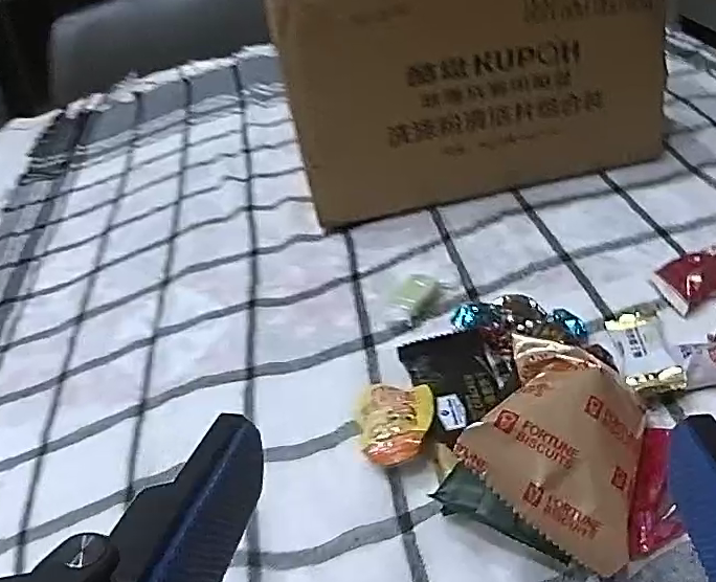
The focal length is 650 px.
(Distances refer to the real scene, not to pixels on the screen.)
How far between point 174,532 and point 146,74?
2.738 ft

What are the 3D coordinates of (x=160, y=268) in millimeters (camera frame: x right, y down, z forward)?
(-131, -13, 411)

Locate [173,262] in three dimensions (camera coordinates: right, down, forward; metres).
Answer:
(-0.122, -0.018, 0.413)

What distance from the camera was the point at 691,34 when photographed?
7.518ft

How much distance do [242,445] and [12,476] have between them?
0.249m

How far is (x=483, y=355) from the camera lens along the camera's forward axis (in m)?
0.282

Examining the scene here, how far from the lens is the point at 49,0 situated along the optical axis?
9.821ft

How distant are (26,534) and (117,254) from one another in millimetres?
225

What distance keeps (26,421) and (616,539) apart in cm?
29.9

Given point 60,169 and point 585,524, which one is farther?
point 60,169

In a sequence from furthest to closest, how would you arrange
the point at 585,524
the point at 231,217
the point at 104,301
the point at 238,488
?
1. the point at 231,217
2. the point at 104,301
3. the point at 585,524
4. the point at 238,488

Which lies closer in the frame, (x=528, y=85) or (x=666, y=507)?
(x=666, y=507)

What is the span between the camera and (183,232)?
0.439 metres

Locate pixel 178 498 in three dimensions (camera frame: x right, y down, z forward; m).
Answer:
(-0.029, 0.032, 0.094)

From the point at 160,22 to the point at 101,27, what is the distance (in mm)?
91

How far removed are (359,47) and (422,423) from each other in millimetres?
200

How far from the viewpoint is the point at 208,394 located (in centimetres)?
31.1

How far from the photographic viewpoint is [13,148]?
706 millimetres

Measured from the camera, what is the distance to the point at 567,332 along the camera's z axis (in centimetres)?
27.2

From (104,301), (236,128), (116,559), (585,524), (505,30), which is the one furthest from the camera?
(236,128)

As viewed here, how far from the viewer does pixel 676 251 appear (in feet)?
1.052

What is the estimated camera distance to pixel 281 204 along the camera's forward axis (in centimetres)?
44.0

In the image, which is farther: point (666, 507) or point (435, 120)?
point (435, 120)
